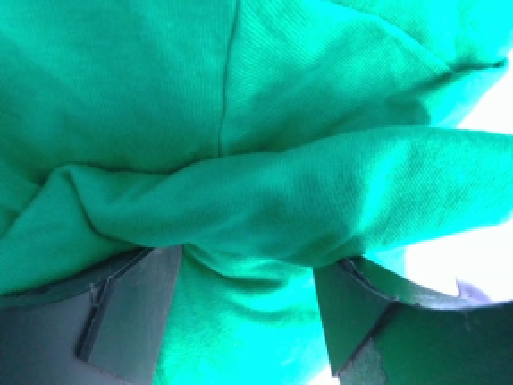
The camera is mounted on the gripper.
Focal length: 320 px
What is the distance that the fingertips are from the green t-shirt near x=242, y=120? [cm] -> 6.5 cm
